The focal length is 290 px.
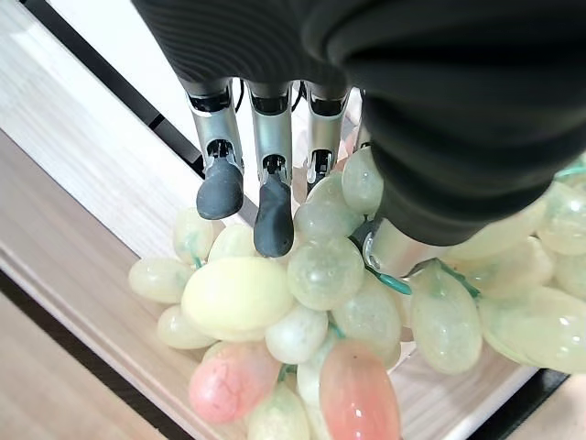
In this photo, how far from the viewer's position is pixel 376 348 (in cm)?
10.0

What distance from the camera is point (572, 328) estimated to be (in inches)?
3.37

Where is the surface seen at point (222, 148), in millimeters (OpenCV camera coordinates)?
(-30, -35, 115)

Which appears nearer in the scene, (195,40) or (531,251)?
(195,40)

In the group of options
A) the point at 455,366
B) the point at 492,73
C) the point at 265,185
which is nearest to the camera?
the point at 492,73

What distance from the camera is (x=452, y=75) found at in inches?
1.51

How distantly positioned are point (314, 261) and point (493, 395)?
0.083m

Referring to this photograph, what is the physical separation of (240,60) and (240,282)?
2.37 inches

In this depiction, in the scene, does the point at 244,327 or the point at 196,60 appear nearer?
the point at 196,60

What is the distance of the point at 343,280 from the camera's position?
0.090 m

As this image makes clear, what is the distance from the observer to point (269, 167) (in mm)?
131

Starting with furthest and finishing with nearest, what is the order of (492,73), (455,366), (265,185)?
1. (265,185)
2. (455,366)
3. (492,73)

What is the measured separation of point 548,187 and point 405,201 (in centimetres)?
2.5

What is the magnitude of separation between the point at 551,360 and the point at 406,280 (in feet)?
0.156

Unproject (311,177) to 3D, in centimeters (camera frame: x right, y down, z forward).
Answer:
(0.7, -3.1, 14.7)

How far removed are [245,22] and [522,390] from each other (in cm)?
13.5

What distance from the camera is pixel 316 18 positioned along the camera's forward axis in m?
0.047

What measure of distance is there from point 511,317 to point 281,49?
0.341ft

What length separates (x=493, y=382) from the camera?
0.107 metres

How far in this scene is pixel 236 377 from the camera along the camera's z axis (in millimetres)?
93

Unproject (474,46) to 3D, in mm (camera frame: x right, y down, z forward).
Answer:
(22, -24, 37)

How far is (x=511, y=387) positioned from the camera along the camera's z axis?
101 millimetres

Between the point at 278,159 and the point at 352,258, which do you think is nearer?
the point at 352,258
